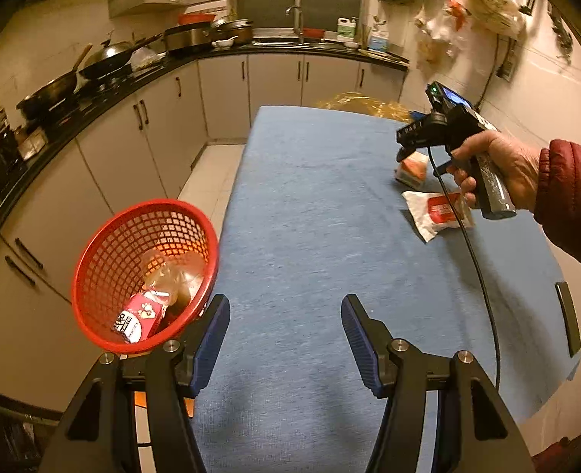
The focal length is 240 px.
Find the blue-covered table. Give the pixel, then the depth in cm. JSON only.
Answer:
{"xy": [307, 213], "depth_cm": 29.0}

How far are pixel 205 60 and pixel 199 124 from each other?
49.2 cm

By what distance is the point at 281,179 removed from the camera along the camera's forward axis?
0.329 metres

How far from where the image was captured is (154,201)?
0.279m

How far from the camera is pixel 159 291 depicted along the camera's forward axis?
0.886ft

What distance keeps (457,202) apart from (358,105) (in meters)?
0.896

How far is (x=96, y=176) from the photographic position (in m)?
0.597

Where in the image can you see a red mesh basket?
[142,270]

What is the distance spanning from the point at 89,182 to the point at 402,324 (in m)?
0.915

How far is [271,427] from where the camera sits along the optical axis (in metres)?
0.140

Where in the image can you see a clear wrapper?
[173, 274]

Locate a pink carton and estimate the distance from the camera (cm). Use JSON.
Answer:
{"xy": [141, 316], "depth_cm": 23.9}

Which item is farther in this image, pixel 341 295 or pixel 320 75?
pixel 320 75

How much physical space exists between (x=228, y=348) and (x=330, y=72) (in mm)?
1633

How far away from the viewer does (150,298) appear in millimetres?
261

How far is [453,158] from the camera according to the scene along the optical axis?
0.224 m

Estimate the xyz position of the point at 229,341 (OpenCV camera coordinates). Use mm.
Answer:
(-53, 92, 186)

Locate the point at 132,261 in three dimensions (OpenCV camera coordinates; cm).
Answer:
(-24.8, 3.9, 30.8)

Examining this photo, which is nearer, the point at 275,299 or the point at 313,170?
the point at 275,299

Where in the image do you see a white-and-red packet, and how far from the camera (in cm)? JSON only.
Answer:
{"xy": [438, 213], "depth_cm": 27.6}

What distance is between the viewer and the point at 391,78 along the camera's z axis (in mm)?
1239

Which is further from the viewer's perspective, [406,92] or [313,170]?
[406,92]
